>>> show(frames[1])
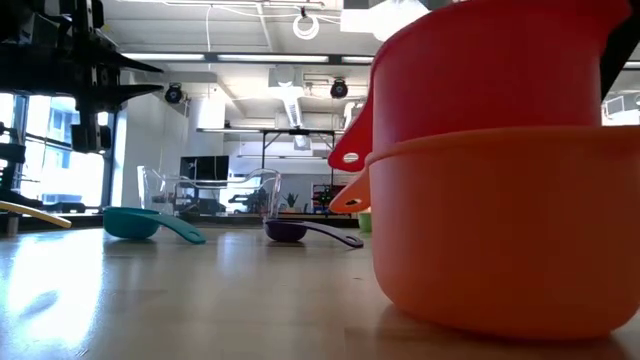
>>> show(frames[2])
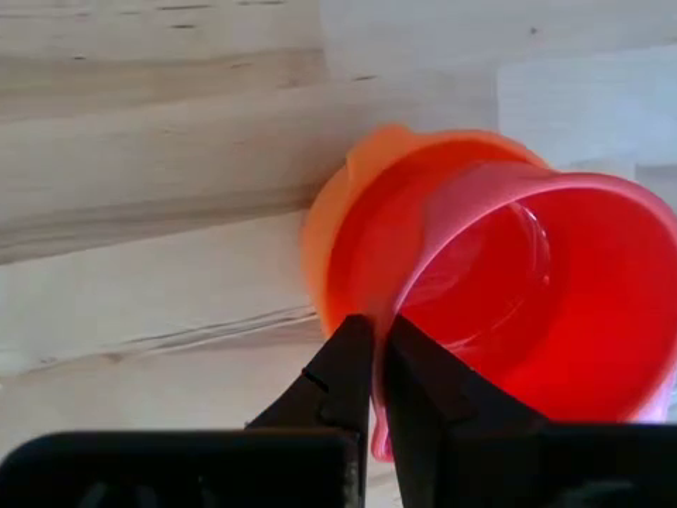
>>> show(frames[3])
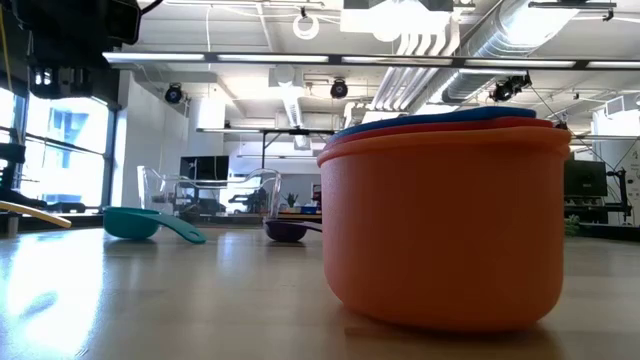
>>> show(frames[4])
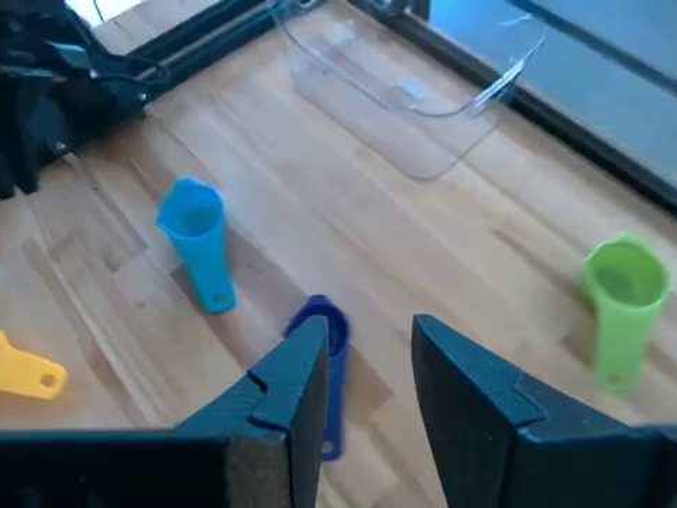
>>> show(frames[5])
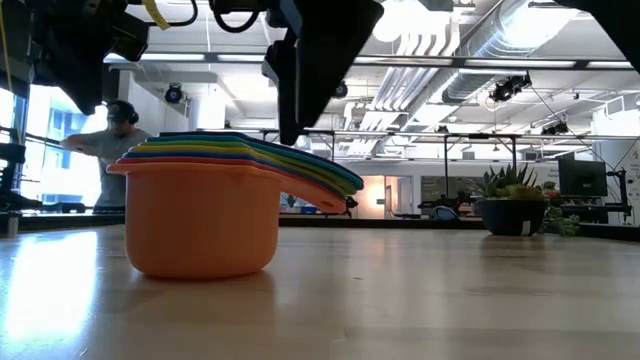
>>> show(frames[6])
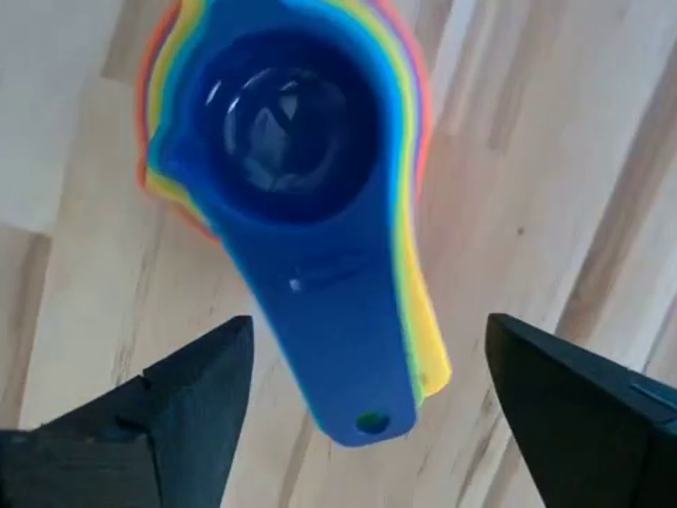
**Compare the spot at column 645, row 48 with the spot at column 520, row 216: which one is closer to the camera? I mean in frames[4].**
the spot at column 520, row 216

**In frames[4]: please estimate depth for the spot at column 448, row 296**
around 42.8 centimeters

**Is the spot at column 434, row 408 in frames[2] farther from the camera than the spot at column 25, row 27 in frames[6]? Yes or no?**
no

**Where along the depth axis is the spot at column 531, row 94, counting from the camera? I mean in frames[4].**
around 51.9 centimeters

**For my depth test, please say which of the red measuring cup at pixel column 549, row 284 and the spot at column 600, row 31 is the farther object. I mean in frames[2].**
the spot at column 600, row 31

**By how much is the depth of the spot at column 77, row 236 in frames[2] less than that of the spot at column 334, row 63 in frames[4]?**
42.7 centimeters

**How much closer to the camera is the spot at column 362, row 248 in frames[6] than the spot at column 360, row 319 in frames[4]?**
29.8 centimeters

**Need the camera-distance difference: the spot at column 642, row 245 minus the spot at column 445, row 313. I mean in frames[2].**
around -3.3 centimeters

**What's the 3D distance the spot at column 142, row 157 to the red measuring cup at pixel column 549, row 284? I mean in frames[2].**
around 14.3 centimeters

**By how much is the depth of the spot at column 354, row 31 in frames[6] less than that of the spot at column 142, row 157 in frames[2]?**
4.0 centimeters

